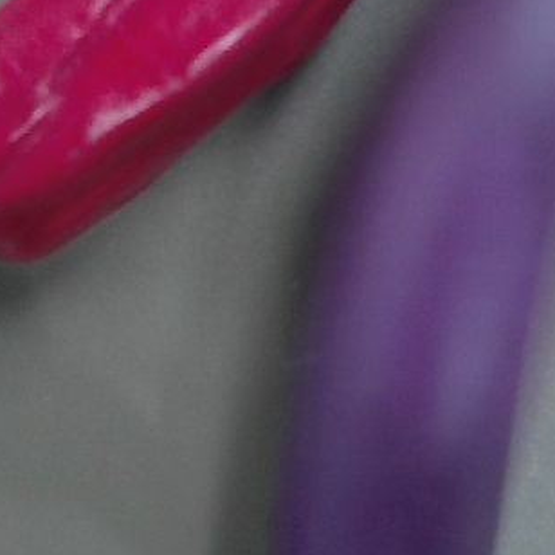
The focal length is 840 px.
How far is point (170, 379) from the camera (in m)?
0.157
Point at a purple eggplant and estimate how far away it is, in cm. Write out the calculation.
Position in the image: (426, 289)
Endpoints: (352, 164), (552, 230)
Size in pixels = √((552 - 352)² + (230 - 164)²) = 211 px
Actual size ≈ 4.0 cm
Distance = focal length × actual size / size in pixels = 840 × 4.0 / 211 = 15.9 cm
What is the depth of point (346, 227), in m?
0.156
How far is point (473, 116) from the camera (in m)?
0.153
